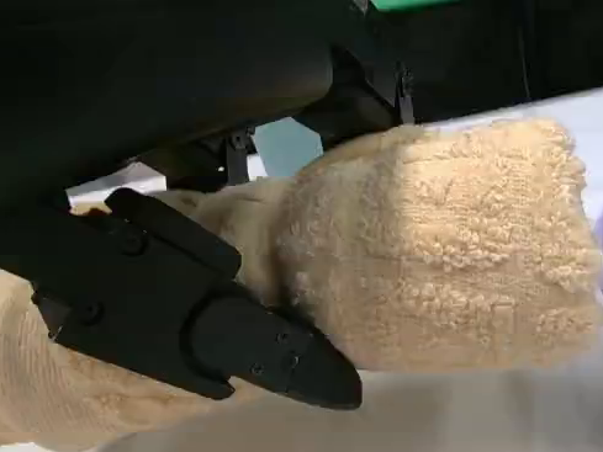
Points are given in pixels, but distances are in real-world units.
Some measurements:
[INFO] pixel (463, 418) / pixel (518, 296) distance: 8 centimetres
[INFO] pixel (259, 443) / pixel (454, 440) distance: 7 centimetres
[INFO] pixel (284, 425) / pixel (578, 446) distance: 9 centimetres
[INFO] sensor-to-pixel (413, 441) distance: 15 centimetres
